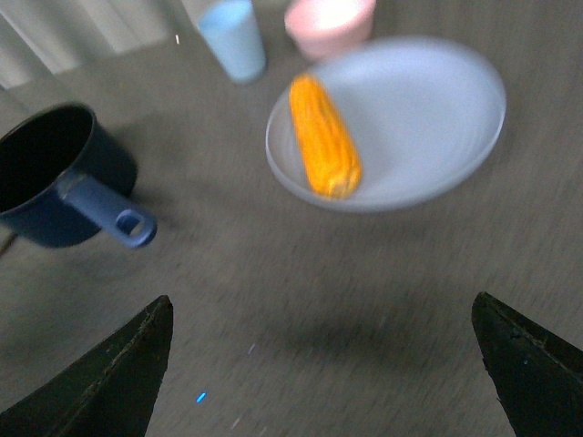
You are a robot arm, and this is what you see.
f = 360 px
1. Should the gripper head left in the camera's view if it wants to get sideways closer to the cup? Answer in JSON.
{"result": "yes"}
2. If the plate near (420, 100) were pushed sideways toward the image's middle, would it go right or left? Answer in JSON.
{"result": "left"}
